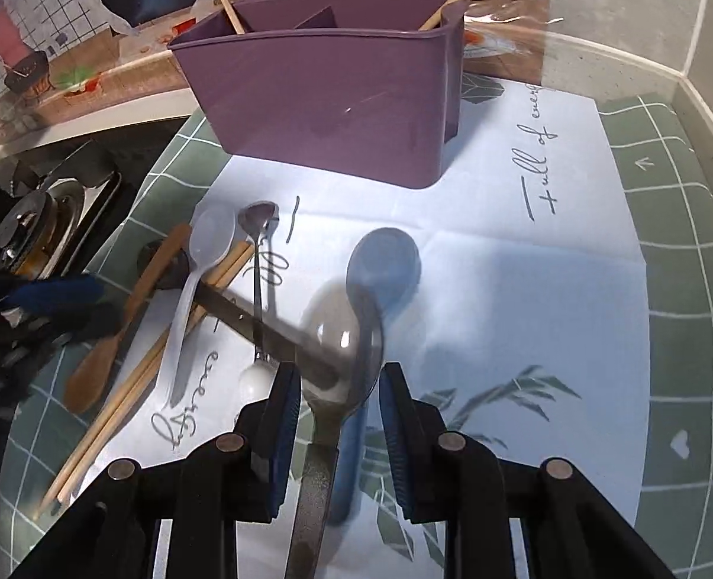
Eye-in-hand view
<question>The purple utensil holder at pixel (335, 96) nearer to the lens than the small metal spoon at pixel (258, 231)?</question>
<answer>yes</answer>
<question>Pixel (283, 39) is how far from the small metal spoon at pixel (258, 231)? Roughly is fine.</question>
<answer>It comes to 5 inches.</answer>
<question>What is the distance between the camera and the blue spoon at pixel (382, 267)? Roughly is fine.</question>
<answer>Somewhere near 8 inches.</answer>
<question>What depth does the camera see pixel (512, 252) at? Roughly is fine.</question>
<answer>7 inches from the camera.</answer>
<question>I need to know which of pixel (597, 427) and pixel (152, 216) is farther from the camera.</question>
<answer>Pixel (152, 216) is the farther one.</answer>
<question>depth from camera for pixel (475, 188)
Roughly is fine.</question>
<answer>The camera is 8 inches from pixel (475, 188).</answer>
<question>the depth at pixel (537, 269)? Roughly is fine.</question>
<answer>Roughly 7 inches.</answer>
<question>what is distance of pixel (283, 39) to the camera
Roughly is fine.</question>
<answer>Pixel (283, 39) sits about 6 inches away.</answer>
